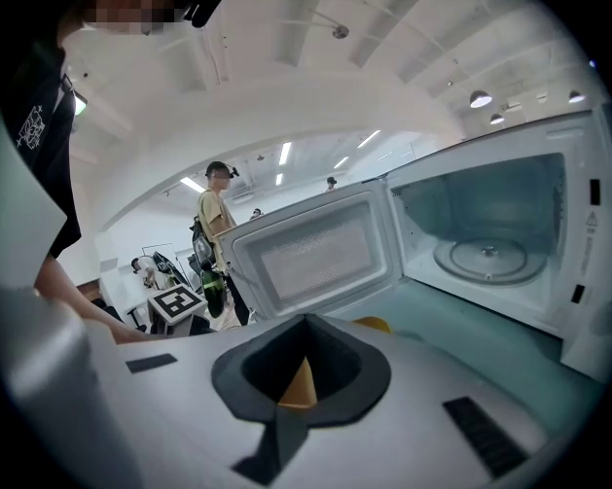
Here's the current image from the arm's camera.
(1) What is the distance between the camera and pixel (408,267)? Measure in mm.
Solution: About 296 mm from the camera.
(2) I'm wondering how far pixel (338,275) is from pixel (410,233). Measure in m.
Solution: Estimated: 0.212 m.
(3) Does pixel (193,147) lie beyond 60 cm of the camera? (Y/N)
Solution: Y
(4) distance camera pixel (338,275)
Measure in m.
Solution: Roughly 0.305 m.
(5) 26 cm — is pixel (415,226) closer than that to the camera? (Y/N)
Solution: N
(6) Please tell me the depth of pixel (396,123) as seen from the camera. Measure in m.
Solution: Depth: 2.449 m.
